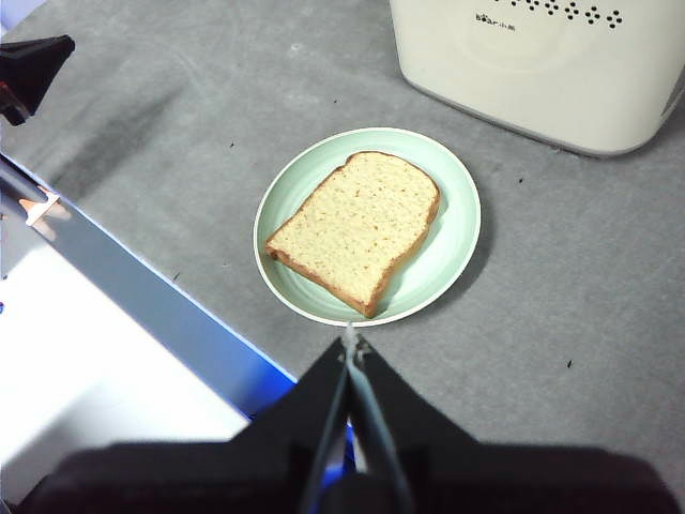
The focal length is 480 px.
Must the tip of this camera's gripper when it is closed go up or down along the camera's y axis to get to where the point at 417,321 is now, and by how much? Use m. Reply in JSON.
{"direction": "down", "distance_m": 0.028}

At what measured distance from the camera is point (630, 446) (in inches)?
12.69

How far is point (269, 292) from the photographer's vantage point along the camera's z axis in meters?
0.43

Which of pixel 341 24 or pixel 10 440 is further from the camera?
pixel 341 24

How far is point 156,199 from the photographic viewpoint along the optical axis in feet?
1.68

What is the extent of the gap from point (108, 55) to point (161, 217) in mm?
299

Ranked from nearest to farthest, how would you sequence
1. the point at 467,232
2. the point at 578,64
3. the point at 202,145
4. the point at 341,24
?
the point at 578,64 < the point at 467,232 < the point at 202,145 < the point at 341,24

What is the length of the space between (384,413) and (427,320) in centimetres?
30.8

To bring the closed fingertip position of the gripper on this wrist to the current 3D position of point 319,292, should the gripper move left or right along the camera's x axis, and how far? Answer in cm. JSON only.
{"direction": "left", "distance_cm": 2.7}

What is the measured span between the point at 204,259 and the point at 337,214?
0.462 ft

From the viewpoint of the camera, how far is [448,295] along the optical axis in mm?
397

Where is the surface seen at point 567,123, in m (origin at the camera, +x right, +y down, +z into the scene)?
(0.175, -0.107, 0.392)

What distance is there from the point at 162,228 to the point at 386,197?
0.23 meters

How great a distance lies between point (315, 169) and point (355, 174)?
0.04m

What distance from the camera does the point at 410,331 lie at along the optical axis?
390 millimetres

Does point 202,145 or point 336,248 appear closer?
point 336,248

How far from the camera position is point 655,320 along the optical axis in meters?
0.35

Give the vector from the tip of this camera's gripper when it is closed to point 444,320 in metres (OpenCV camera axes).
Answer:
(0.075, 0.027, 0.254)

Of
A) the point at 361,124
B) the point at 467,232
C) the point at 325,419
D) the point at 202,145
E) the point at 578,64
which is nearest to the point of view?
the point at 325,419

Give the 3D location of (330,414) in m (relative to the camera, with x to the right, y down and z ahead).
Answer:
(-0.004, 0.030, 0.091)

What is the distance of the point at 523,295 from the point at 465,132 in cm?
17.4

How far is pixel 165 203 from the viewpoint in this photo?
50.6 centimetres

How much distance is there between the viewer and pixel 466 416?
353mm

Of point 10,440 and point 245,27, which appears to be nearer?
point 10,440

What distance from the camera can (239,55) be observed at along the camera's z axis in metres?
0.59

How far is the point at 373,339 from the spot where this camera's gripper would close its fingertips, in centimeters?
26.4

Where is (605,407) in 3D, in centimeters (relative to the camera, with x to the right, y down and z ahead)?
(17.6, 10.5, 33.6)
